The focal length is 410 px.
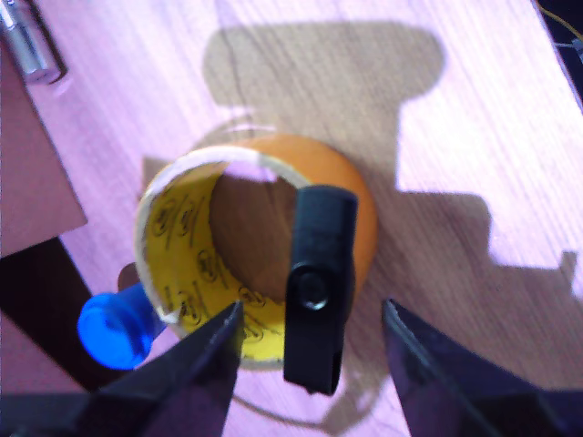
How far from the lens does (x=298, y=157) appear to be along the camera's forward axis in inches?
5.53

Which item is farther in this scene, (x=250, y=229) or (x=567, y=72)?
(x=250, y=229)

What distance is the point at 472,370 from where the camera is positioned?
8.7 centimetres

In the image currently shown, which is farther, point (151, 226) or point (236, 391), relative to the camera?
point (236, 391)

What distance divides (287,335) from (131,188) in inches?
4.93

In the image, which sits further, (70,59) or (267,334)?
(70,59)

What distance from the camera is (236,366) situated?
0.12 m

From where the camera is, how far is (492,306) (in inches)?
6.69

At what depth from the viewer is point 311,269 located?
12.3cm

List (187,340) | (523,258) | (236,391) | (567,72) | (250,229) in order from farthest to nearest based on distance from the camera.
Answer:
1. (236,391)
2. (250,229)
3. (523,258)
4. (567,72)
5. (187,340)

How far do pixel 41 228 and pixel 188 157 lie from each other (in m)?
0.11

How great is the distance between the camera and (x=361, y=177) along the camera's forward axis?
0.558ft

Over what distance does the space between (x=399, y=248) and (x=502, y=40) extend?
0.280ft

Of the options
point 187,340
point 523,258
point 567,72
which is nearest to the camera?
point 187,340

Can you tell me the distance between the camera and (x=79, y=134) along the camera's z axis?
0.692ft

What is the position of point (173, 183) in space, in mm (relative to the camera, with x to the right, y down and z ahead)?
(-46, -16, 147)

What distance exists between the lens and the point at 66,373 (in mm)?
201

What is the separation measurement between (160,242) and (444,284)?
0.384ft

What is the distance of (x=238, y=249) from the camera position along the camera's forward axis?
199mm

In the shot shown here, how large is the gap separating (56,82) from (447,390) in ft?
0.73

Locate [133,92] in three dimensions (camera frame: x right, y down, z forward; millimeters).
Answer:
(-79, -63, 194)

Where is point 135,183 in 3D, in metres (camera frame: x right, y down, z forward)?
(-0.084, -0.022, 0.209)
